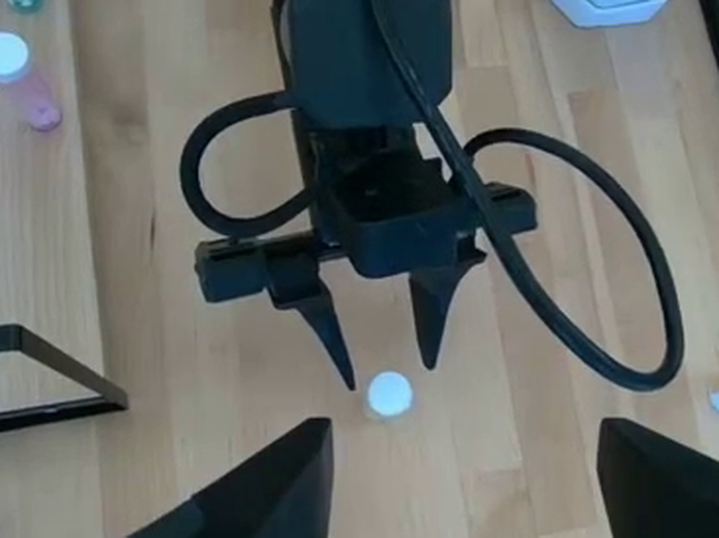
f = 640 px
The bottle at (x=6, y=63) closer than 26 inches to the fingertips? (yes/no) yes
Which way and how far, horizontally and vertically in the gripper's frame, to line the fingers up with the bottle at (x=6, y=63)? left by 8.9 inches, up by 3.1 inches
